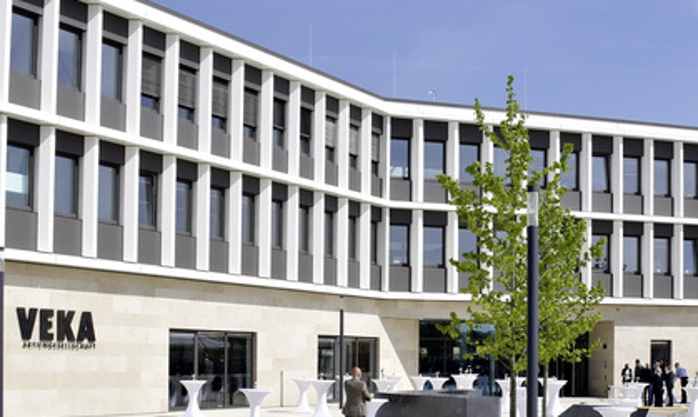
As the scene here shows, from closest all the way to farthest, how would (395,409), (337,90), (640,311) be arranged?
(395,409), (337,90), (640,311)

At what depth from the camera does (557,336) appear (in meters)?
21.3

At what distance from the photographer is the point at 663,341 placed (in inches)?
1894

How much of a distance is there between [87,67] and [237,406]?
11.8m

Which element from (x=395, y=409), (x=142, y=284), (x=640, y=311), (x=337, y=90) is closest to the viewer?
(x=395, y=409)

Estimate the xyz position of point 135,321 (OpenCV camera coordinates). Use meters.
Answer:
(-5.87, 3.12, 31.43)

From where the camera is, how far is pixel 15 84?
28.5 meters

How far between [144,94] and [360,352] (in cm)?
1477

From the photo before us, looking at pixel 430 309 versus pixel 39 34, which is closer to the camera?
pixel 39 34

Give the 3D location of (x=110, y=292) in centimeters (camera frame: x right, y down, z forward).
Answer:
(-642, 228, 3081)

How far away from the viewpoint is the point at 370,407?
63.6 feet

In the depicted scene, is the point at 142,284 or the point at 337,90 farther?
the point at 337,90

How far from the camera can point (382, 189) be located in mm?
43737

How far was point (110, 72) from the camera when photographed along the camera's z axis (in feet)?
104

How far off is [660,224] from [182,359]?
2473 cm

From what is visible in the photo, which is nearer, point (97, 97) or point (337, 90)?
point (97, 97)

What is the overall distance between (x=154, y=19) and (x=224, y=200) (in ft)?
20.4

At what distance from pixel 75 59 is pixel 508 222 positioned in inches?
610

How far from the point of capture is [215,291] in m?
34.8

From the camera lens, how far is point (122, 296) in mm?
31161

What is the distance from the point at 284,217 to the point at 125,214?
7.75 meters

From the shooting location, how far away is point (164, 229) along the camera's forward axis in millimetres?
32561

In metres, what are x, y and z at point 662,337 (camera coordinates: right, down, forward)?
(13.76, 5.68, 47.99)
